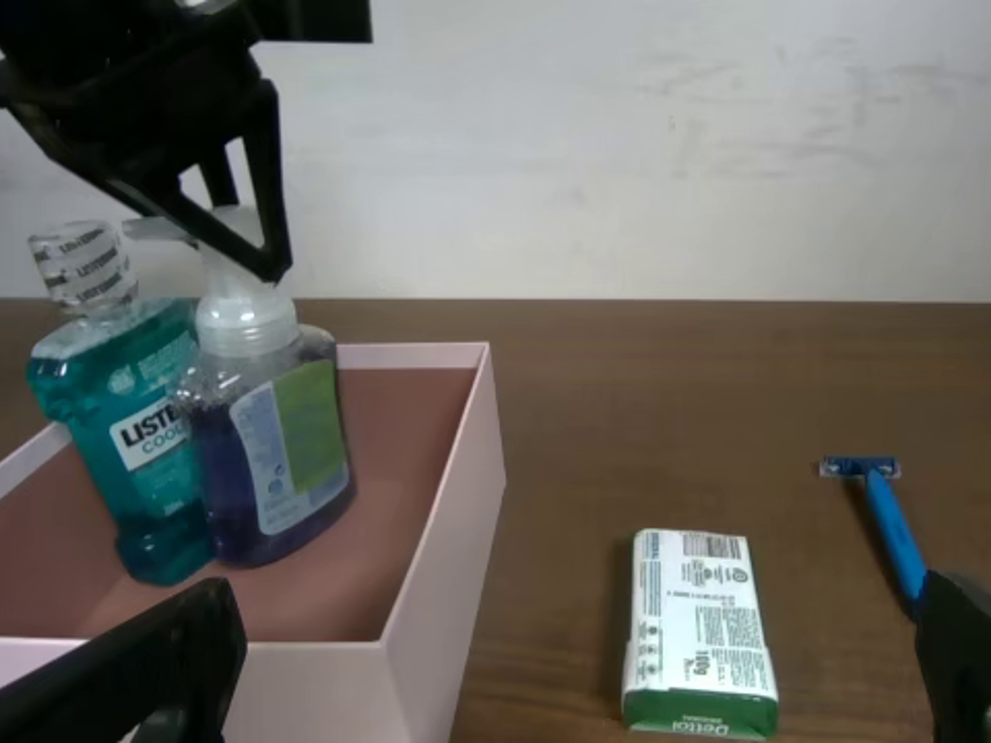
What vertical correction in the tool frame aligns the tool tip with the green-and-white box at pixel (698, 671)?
13.4 cm down
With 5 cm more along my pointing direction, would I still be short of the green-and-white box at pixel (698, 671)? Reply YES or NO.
YES
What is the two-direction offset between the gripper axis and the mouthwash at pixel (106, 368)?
19.4 cm left, 4.5 cm down
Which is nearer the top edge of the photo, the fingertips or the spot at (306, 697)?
the fingertips
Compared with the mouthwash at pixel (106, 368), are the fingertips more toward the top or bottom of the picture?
bottom
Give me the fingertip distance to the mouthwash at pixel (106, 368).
27.1 cm
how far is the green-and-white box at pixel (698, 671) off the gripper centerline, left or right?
5.0 cm right
